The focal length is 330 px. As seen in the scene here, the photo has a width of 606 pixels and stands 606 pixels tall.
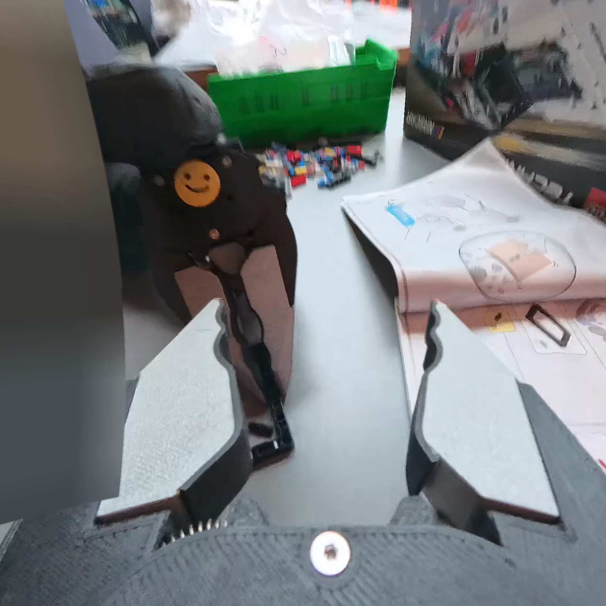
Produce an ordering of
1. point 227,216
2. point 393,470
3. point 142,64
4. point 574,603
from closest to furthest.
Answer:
point 574,603
point 142,64
point 393,470
point 227,216

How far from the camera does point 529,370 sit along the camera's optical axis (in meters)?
0.205

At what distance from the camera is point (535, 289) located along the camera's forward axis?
22.9cm

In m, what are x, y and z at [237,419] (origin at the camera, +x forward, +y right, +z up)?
(0.076, -0.015, -0.028)

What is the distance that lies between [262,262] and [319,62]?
538 millimetres

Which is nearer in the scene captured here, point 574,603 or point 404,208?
point 574,603

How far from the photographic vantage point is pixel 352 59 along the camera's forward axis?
0.631 meters

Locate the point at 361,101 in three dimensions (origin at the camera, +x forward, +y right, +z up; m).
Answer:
(0.535, 0.096, 0.313)

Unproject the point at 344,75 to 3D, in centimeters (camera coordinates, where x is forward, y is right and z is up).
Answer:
(50.6, 6.5, 33.1)

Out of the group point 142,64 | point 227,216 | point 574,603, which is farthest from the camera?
point 227,216

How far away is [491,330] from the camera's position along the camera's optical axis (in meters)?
0.235

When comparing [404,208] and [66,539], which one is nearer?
[66,539]

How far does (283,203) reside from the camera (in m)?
0.205

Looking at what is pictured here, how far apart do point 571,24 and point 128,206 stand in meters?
0.401

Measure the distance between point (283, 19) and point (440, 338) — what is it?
0.670 m

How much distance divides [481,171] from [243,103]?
1.178ft

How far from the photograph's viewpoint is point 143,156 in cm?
12.9

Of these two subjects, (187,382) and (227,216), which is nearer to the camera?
(187,382)

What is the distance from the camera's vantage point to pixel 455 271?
0.234 metres

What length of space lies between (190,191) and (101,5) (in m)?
5.857

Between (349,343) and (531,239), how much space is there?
0.170m

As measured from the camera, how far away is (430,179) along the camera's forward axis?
41.5cm

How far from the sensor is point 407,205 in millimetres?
373
